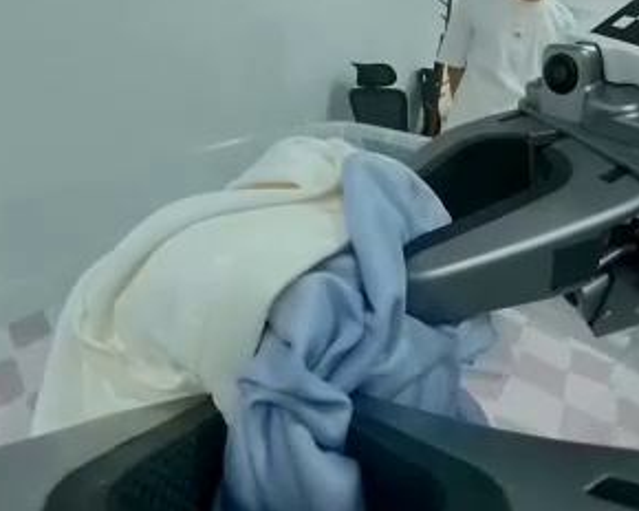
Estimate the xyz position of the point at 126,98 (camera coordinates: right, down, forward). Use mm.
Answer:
(-719, -603, 1044)

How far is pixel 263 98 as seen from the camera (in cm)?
158.2

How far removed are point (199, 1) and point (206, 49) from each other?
0.209 meters

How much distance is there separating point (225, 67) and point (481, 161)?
1514 mm

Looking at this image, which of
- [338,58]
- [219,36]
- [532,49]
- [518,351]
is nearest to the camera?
[518,351]

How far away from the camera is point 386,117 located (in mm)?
2004

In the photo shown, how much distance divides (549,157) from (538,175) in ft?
0.061

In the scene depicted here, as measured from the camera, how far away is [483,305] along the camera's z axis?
109 mm

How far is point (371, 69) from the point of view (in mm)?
1895

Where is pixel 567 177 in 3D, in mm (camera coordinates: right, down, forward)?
(90, -26, 107)

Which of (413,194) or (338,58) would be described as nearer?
(413,194)

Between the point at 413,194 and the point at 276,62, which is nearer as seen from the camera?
the point at 413,194

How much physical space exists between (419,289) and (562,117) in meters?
0.117

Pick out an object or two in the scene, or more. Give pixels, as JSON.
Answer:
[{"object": "cream cloth", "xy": [179, 294]}, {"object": "blue cloth", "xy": [298, 448]}]

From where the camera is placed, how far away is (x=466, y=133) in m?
0.161

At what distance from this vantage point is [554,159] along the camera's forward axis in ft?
0.396

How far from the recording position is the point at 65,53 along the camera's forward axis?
31.29 inches

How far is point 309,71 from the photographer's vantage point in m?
1.761
